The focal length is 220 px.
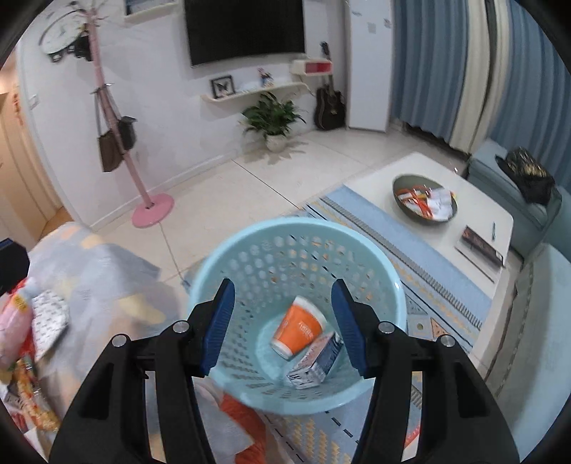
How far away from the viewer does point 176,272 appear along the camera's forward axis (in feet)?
3.47

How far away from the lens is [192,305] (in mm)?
245

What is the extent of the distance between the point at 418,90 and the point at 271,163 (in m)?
1.79

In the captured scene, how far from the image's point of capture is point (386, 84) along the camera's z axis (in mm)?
1699

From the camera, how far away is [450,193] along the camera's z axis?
0.66m

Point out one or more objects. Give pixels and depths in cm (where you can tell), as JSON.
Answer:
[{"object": "white coffee table", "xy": [474, 211]}, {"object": "pink bottle", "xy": [15, 321]}, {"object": "bowl", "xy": [424, 199], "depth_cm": 68.7}, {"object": "light blue perforated basket", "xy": [249, 243], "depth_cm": 32.6}, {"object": "blue-and-white milk carton", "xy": [316, 362]}, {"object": "orange paper cup", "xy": [298, 329]}]

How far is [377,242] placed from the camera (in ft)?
2.02

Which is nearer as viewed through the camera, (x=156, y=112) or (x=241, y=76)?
(x=156, y=112)

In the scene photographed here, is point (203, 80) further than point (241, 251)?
Yes

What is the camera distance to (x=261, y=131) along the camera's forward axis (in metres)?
1.79

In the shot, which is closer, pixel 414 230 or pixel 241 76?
pixel 414 230

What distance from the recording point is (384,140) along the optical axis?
80.10 inches

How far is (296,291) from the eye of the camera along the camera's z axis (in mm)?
402

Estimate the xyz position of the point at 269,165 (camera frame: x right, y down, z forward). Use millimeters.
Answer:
(-126, -540, 1718)

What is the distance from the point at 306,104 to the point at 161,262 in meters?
1.94

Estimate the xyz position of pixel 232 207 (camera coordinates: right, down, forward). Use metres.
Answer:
(-0.341, -0.156, 1.382)

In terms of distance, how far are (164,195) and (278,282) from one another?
4.922ft

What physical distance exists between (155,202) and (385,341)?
1747 millimetres
